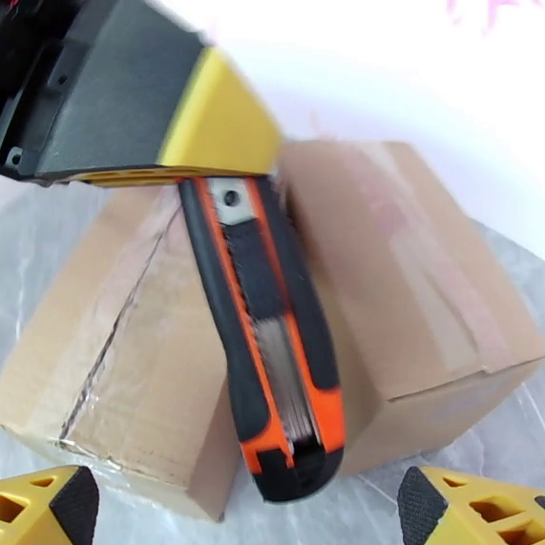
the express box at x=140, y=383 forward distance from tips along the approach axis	10 cm.
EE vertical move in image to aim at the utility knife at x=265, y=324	Up.
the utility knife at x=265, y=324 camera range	13 cm.
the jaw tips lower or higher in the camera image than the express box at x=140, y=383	Lower.
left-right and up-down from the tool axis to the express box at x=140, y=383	6 cm left; 5 cm down.
